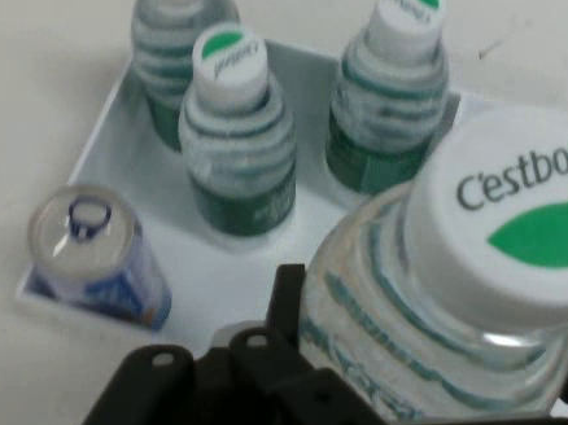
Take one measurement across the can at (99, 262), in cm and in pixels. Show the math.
Physical size ~ 4.9 cm
Edge pixels: (48, 286), (146, 242)
Size in pixels = sqrt((146 - 48)**2 + (286 - 242)**2) = 107 px
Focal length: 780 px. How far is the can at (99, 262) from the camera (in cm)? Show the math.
Distance from the camera = focal length * physical size / size in pixels = 780 * 4.9 / 107 = 35.7 cm
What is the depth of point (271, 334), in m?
0.143
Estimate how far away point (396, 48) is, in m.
0.354
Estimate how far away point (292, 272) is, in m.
0.177
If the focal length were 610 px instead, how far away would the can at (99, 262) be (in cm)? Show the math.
Distance from the camera = focal length * physical size / size in pixels = 610 * 4.9 / 107 = 27.9 cm
